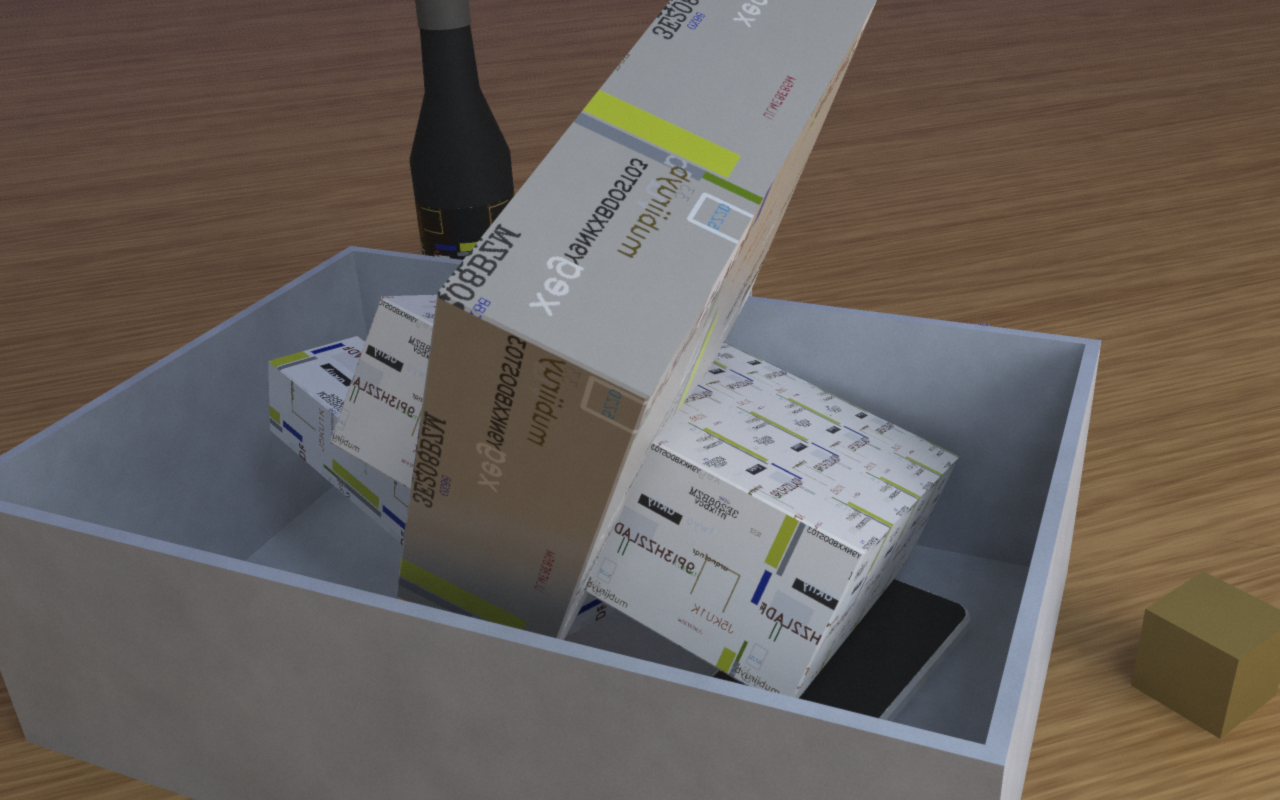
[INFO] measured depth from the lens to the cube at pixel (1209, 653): 46.7 cm
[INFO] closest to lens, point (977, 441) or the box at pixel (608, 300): The box at pixel (608, 300)
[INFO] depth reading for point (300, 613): 39.4 cm
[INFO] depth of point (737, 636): 37.8 cm
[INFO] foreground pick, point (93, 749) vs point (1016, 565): Point (93, 749)
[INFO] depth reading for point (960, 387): 54.6 cm
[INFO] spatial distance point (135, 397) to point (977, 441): 36.9 cm
